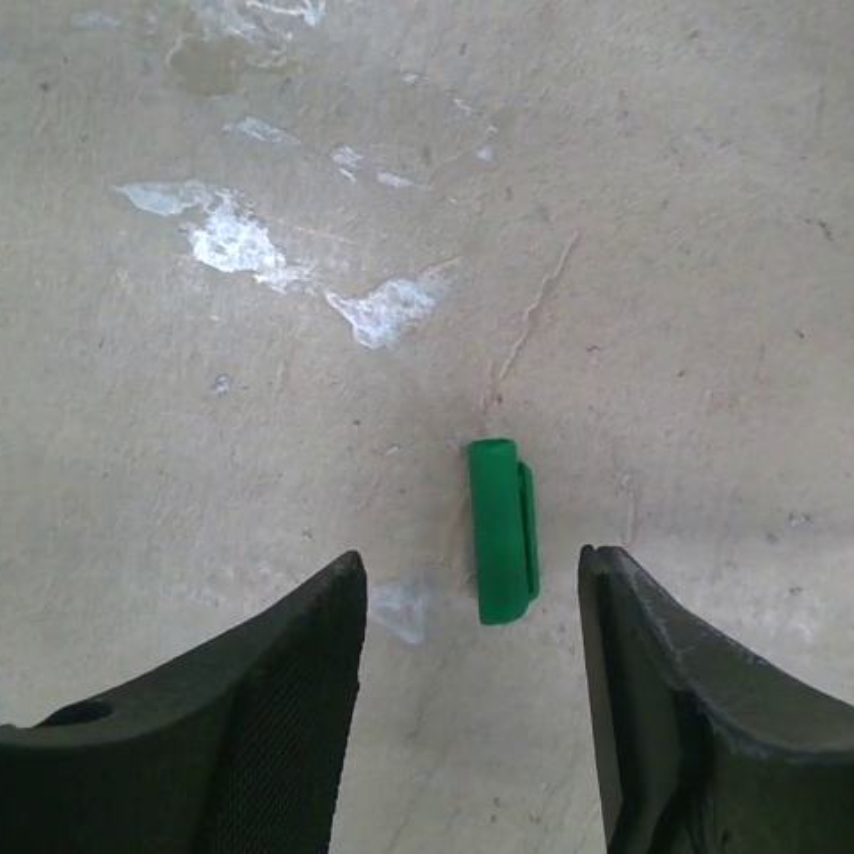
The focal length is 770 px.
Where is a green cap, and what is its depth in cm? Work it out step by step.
Location: (506, 543)
Edge pixels: (499, 438), (510, 621)
Span in the image = sqrt((510 - 499)^2 + (621 - 438)^2) = 183 px
Actual span: about 4.3 cm
Depth = focal length * actual span / span in the image = 770 * 4.3 / 183 = 18.1 cm
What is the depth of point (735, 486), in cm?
18.4
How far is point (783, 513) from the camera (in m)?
0.186
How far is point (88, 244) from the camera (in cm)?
16.3
